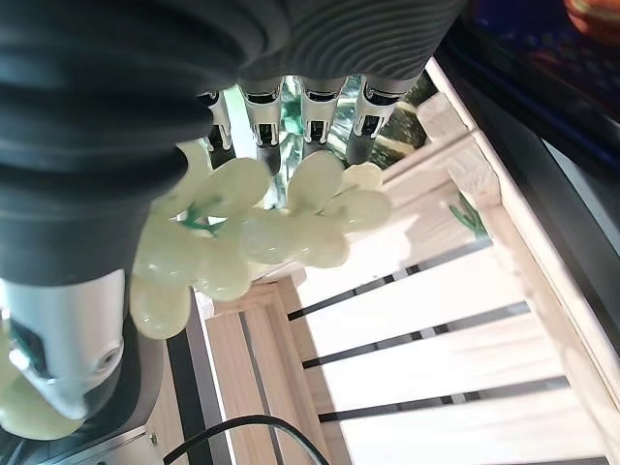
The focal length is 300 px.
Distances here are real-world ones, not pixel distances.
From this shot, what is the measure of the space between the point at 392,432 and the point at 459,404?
0.104 m

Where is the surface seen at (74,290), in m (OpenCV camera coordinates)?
(-0.050, 0.010, 0.069)

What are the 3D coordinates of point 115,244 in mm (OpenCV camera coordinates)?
(-41, -1, 70)

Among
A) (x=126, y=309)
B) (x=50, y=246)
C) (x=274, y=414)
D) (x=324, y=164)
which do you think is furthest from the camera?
(x=274, y=414)

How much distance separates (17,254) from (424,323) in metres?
0.410

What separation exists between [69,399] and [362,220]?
0.383ft

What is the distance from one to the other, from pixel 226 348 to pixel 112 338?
1.206 ft

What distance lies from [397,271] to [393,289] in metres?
0.025

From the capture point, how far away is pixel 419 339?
394mm

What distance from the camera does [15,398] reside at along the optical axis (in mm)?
121

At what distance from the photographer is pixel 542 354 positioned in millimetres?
323

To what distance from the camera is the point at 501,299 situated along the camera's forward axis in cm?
34.8

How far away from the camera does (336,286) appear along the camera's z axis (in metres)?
0.470

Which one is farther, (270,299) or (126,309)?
(270,299)

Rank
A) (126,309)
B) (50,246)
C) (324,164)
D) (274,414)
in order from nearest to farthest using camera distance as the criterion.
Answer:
(50,246) → (126,309) → (324,164) → (274,414)

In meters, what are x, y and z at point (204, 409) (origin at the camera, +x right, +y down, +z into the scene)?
(-0.117, 0.211, 0.396)

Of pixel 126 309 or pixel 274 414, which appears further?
pixel 274 414

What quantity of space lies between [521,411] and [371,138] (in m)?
0.360

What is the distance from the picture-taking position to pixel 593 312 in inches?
8.76

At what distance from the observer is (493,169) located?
25.0 centimetres

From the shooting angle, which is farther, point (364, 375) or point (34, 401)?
point (364, 375)

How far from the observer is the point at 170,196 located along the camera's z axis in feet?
0.344

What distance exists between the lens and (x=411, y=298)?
403mm
